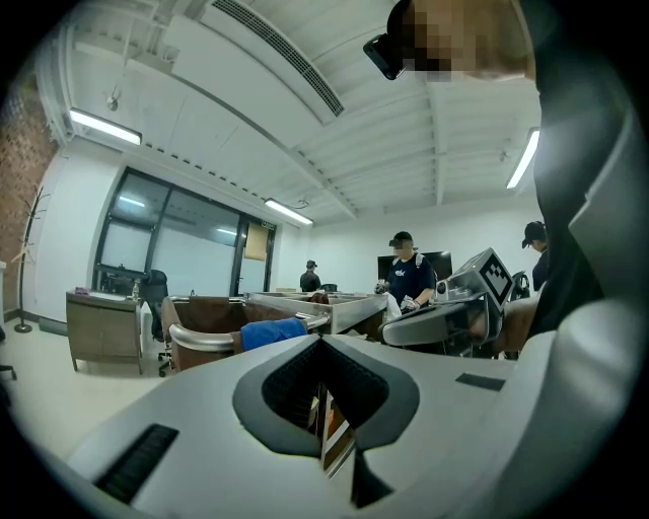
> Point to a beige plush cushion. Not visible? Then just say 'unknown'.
unknown
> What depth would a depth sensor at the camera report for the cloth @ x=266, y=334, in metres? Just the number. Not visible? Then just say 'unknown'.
0.20
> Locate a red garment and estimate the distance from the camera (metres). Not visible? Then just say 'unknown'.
unknown
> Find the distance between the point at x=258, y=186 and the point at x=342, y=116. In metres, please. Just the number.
2.15
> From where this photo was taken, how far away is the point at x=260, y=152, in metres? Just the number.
1.97
